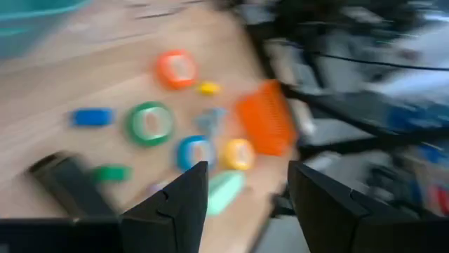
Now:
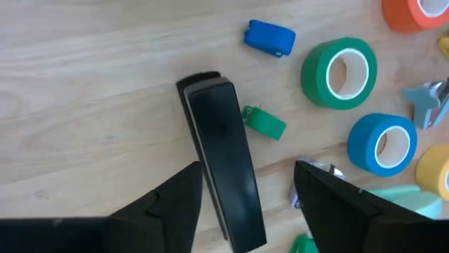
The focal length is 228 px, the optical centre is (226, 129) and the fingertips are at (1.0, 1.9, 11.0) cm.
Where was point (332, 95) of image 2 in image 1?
[153, 137]
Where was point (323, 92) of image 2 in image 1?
[145, 138]
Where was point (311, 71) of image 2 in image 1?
[132, 128]
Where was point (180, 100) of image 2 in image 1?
[32, 180]
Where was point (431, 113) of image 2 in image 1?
[214, 127]
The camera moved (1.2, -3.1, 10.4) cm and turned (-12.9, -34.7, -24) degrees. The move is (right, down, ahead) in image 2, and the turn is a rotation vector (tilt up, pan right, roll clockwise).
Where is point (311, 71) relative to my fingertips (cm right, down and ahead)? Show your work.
Match in image 1: (132, 128)
Lens distortion: small, but the shift is too small to rely on once the turn is undone
Estimated depth ≈ 19.4 cm
Right of the camera = (x − centre x) × depth / focal length = (311 − 226) × 19.4 / 228 = 7.2 cm
Down from the camera = (y − centre y) × depth / focal length = (71 − 129) × 19.4 / 228 = -4.9 cm
From the fingertips = (right, down, depth) − fingertips = (7.2, -4.9, 19.4) − (1.0, 1.9, 11.0) = (6.2, -6.8, 8.4) cm
Between the fingers? no
